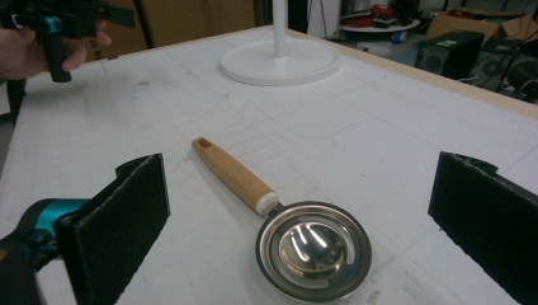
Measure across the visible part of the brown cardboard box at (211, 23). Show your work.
True span ≈ 75.2 cm
Endpoints: (145, 23), (253, 23)
Span in the image = 253 − 145 = 108 px
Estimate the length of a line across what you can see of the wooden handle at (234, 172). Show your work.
True span ≈ 2.1 cm
Endpoints: (225, 184), (242, 164)
Span in the image = √((242 − 225)² + (184 − 164)²) = 26 px
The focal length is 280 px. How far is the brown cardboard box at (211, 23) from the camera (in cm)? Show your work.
Distance from the camera = focal length × true span ÷ span in the image = 280 × 75.2 ÷ 108 = 195.0 cm
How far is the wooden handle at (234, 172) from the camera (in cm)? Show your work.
Distance from the camera = focal length × true span ÷ span in the image = 280 × 2.1 ÷ 26 = 22.6 cm
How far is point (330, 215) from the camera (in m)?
0.19
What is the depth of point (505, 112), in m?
0.31
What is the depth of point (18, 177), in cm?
26.7
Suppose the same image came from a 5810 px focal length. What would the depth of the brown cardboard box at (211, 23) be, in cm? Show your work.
Distance from the camera = focal length × true span ÷ span in the image = 5810 × 75.2 ÷ 108 = 4045.5 cm
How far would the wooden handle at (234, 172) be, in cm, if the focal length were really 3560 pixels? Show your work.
Distance from the camera = focal length × true span ÷ span in the image = 3560 × 2.1 ÷ 26 = 287.5 cm
